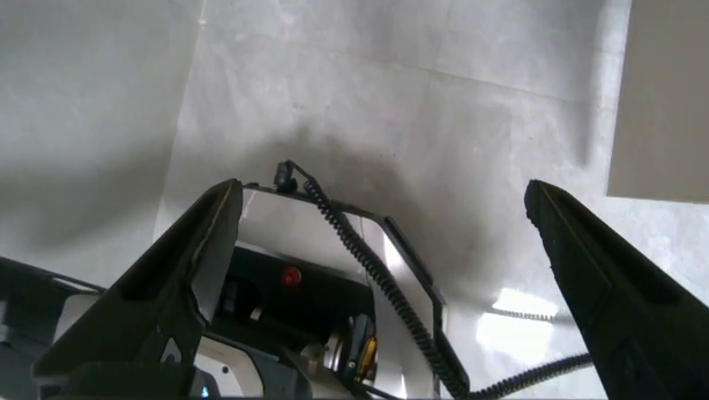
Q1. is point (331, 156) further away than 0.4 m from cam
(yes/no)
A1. yes

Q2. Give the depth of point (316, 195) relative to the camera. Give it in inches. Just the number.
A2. 22.5

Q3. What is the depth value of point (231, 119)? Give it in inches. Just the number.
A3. 34.4

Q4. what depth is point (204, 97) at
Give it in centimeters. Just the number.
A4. 89.0

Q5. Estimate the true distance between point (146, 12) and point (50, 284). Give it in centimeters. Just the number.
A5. 57.1

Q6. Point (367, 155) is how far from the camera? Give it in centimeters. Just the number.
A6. 78.4

